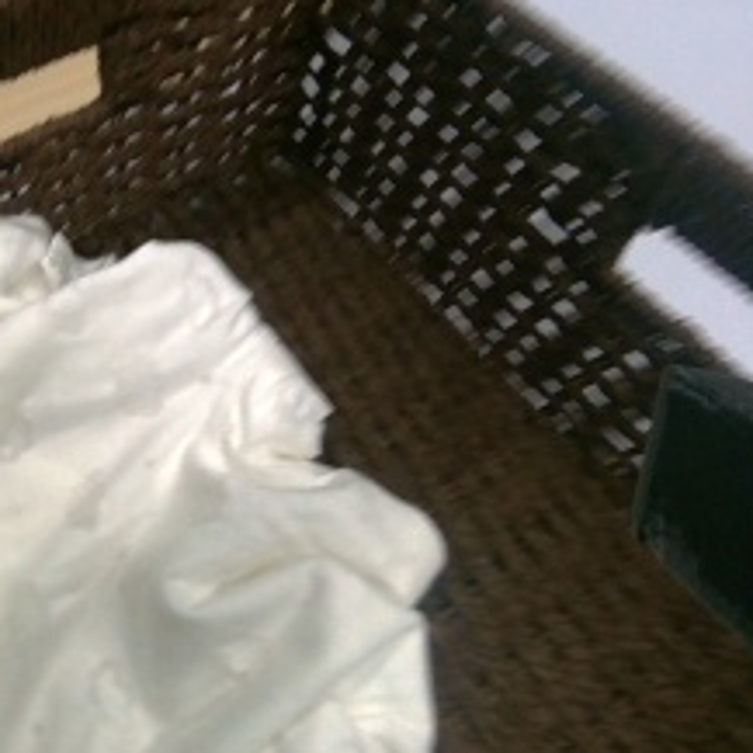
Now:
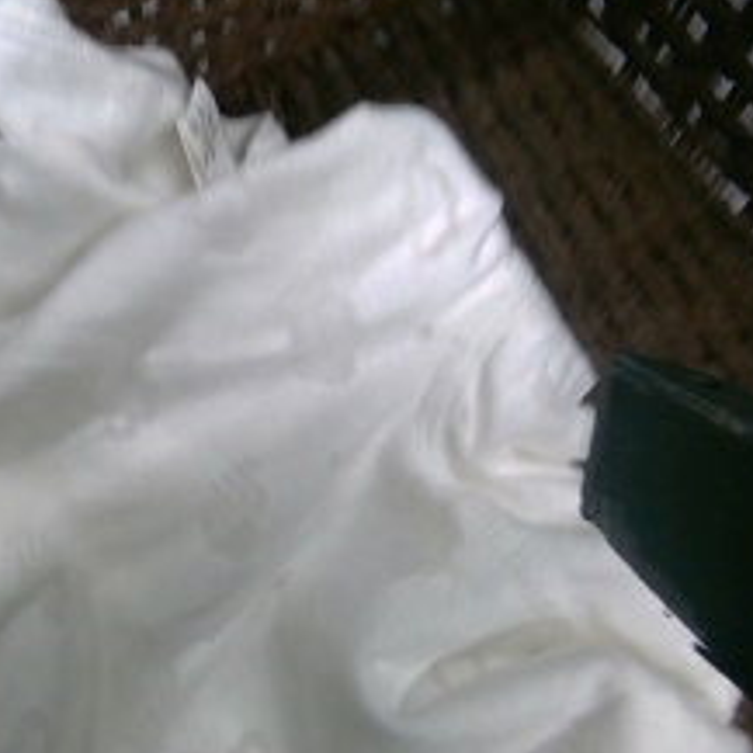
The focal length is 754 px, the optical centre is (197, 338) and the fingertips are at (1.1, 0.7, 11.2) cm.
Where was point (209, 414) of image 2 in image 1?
[67, 441]
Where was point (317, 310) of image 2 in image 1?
[132, 367]
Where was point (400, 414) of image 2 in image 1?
[193, 432]
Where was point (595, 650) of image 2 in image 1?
[311, 557]
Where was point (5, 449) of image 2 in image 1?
out of view
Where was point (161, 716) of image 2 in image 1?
[42, 642]
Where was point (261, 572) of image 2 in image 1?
[108, 545]
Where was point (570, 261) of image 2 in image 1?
[326, 342]
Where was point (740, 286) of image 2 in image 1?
[439, 349]
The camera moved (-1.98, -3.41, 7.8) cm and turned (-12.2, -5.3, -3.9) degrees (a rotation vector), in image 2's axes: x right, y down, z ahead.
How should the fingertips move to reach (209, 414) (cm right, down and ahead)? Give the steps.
Same point in image 1: (67, 441)
Lens distortion: small
With the camera's turn undone = (67, 441) rotated by (12.2, 5.3, 3.9) degrees = (137, 273)
Shift in y = 273 - 414 = -141 px
Pixels from centre = 273 - 338 = -65 px
Depth = (focal length × move down - pixels from centre × move ahead) / shift = (754 × (-3.41) - (-65) × 7.8) / (-141) = (-2571.14 - (-507)) / (-141) = -2064.14 / (-141) = 14.6 cm
Right of the camera = (x - centre x) × depth / focal length = (209 - 197) × 14.6 / 754 = 0.2 cm
Down from the camera = (y - centre y) × depth / focal length = (414 - 338) × 14.6 / 754 = 1.5 cm
Offset = (right, down, depth) - fingertips = (0.2, 1.5, 14.6) - (1.1, 0.7, 11.2) = (-0.9, 0.8, 3.4) cm
Between the fingers? no
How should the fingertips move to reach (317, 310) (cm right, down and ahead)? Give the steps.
Same point in image 1: (132, 367)
Lens distortion: small
With the camera's turn undone = (132, 367) rotated by (12.2, 5.3, 3.9) degrees = (205, 203)
Shift in x = 205 - 317 = -112 px
Pixels from centre = 205 - 197 = 8 px
Depth = (focal length × move right - pixels from centre × move ahead) / shift = (754 × (-1.98) - 8 × 7.8) / (-112) = (-1492.92 - 62.4) / (-112) = -1555.32 / (-112) = 13.9 cm
Right of the camera = (x - centre x) × depth / focal length = (317 - 197) × 13.9 / 754 = 2.2 cm
Down from the camera = (y - centre y) × depth / focal length = (310 - 338) × 13.9 / 754 = -0.5 cm
Offset = (right, down, depth) - fingertips = (2.2, -0.5, 13.9) - (1.1, 0.7, 11.2) = (1.1, -1.2, 2.7) cm
Between the fingers? no
